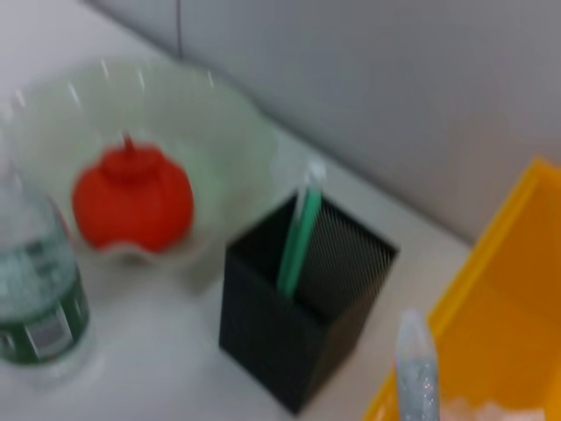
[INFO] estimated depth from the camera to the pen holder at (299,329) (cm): 28
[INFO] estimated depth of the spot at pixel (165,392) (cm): 35
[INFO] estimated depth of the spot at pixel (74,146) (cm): 46
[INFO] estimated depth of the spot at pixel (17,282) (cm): 27
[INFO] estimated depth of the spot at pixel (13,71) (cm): 53
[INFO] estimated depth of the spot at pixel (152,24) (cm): 58
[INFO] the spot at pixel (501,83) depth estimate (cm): 37
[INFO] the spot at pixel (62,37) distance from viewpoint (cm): 58
